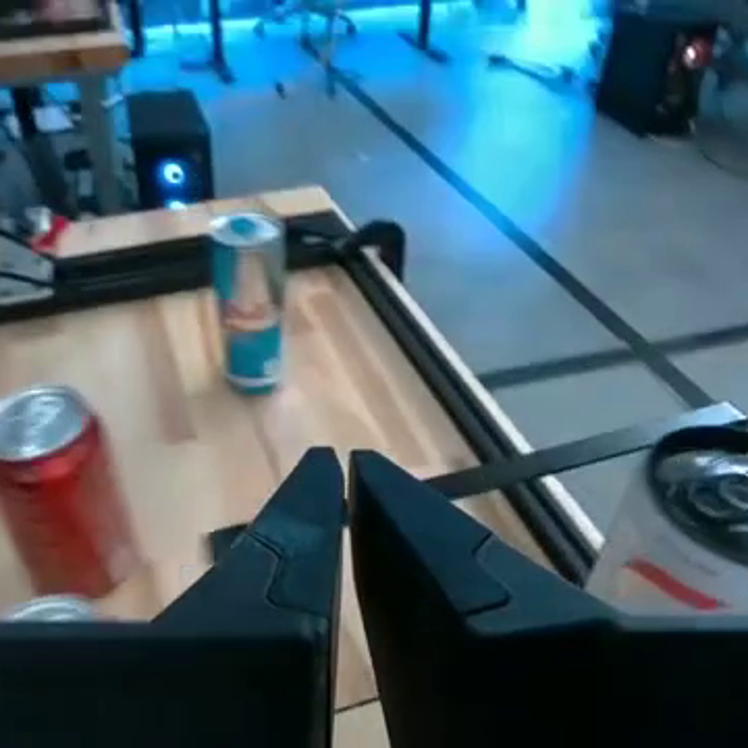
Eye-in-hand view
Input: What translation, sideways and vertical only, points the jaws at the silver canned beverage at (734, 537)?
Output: right by 4.2 inches, down by 2.0 inches
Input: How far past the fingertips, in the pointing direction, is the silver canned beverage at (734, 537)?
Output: approx. 2.3 inches
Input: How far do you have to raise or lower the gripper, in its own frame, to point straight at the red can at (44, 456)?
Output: down by 3.8 inches
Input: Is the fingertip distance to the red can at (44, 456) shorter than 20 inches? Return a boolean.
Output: true
